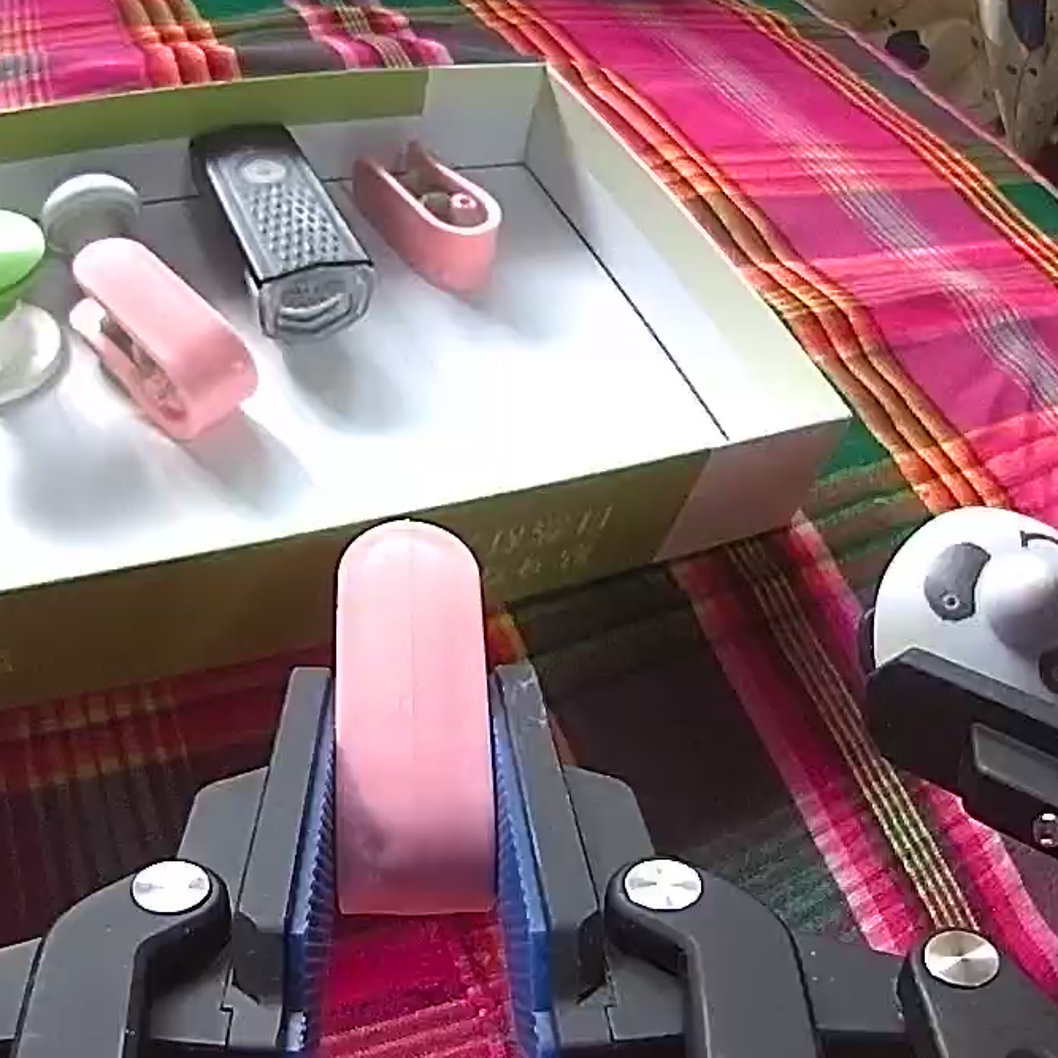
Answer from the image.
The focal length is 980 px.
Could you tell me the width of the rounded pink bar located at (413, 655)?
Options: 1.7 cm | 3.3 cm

1.7 cm

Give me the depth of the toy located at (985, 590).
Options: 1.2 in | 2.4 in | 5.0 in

5.0 in

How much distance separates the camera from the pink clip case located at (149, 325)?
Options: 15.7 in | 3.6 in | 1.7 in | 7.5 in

7.5 in

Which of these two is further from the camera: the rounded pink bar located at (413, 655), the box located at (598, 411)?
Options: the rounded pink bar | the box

the box

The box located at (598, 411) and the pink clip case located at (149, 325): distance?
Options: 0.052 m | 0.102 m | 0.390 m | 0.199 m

0.102 m

